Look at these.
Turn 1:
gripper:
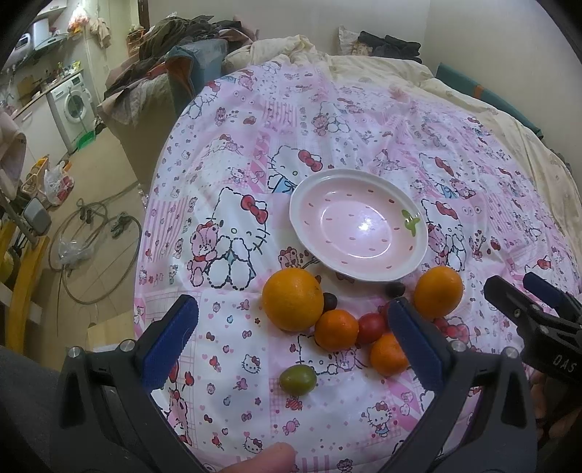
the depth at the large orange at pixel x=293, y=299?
0.187 meters
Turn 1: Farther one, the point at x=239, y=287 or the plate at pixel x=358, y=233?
the plate at pixel x=358, y=233
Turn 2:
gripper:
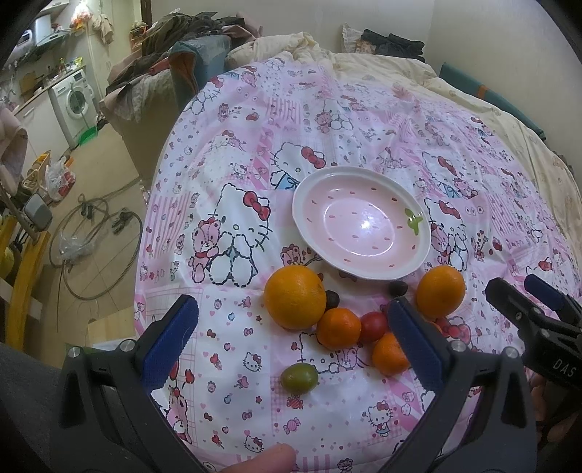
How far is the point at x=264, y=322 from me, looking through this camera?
0.204 meters
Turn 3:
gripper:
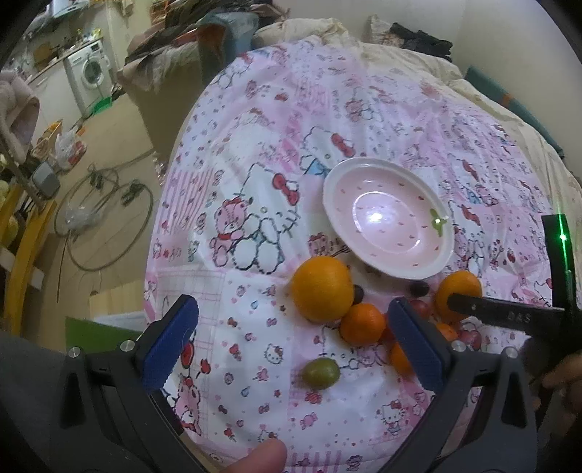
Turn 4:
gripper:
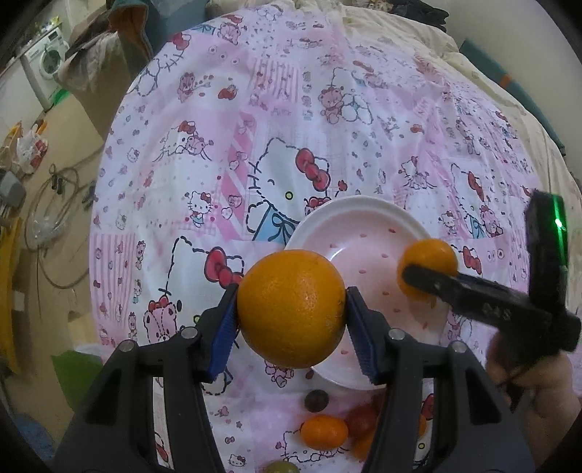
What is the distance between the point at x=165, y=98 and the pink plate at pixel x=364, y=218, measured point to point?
0.297 meters
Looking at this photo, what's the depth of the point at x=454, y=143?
0.325 meters
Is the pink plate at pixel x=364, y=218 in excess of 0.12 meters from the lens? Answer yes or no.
yes
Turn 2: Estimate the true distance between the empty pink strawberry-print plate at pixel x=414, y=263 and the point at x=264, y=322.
0.187 meters
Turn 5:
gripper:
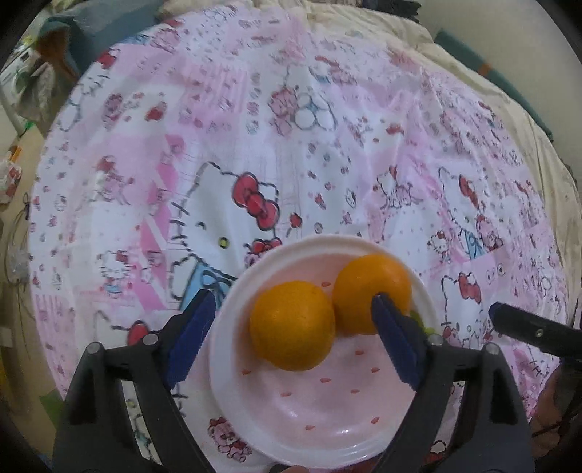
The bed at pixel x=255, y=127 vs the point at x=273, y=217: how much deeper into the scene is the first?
0.032 meters
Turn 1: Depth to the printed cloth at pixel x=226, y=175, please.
0.304 meters
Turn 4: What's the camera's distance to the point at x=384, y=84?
0.346 meters
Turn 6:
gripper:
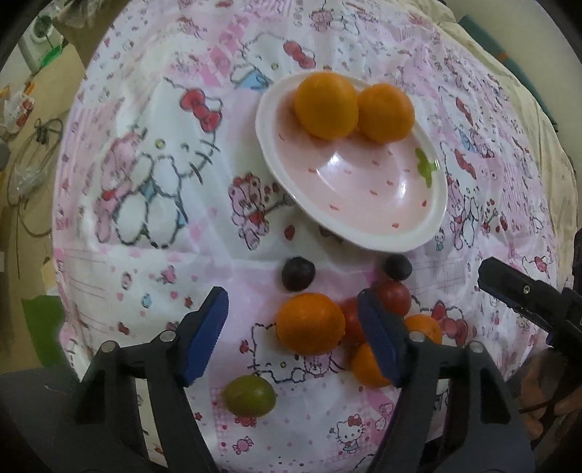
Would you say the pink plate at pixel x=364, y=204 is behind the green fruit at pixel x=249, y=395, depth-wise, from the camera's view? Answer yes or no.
yes
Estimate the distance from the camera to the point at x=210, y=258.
0.135 meters
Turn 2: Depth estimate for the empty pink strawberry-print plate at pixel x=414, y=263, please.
0.244 meters
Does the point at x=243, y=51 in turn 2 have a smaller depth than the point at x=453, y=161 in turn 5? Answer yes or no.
no
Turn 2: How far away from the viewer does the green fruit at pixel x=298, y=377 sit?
0.159 meters
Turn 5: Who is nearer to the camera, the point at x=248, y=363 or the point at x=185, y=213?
the point at x=248, y=363
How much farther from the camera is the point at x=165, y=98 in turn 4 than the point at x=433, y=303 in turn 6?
0.043 meters
